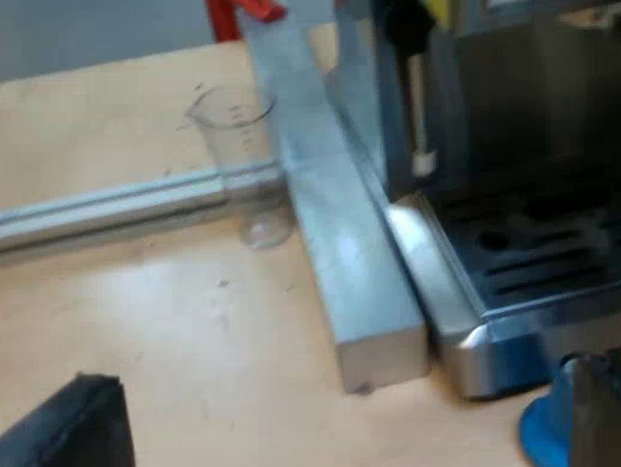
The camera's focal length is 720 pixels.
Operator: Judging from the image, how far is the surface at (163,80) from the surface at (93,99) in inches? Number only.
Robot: 2.7
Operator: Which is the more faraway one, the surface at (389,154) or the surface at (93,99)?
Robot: surface at (93,99)
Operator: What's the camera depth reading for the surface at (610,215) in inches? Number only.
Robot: 17.1
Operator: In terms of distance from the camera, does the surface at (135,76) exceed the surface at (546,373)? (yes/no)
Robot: Yes.
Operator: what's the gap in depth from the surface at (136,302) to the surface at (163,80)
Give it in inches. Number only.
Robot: 8.4
